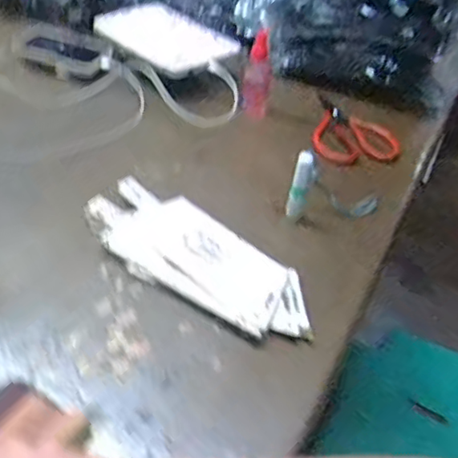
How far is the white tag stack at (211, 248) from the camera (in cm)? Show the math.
Opposite edges: (94, 196), (311, 339)
Physical span ~ 26.8 cm
Apparent span = sqrt((311 - 94)**2 + (339 - 196)**2) = 260 px
Focal length ~ 600 px
Distance from the camera = focal length * physical span / apparent span = 600 * 26.8 / 260 = 61.8 cm
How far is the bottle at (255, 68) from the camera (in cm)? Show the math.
Opposite edges: (265, 28), (251, 117)
Physical span ~ 12.7 cm
Apparent span = sqrt((265 - 251)**2 + (117 - 28)**2) = 90 px
Distance from the camera = focal length * physical span / apparent span = 600 * 12.7 / 90 = 84.7 cm
